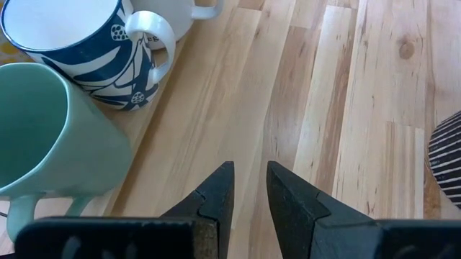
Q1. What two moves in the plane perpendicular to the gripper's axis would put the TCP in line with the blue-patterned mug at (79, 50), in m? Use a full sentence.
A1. The in-plane displacement from the gripper axis to the blue-patterned mug at (79, 50) amounts to 0.11 m to the left and 0.05 m up.

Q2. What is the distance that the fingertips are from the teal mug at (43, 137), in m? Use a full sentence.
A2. The distance from the fingertips to the teal mug at (43, 137) is 0.20 m.

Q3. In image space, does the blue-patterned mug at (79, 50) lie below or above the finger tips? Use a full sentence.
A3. The blue-patterned mug at (79, 50) appears above the finger tips in the shot.

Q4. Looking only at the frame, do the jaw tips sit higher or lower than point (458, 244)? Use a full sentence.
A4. In the frame, the jaw tips appear higher than point (458, 244).

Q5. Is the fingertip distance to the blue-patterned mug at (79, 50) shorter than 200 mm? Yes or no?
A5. yes

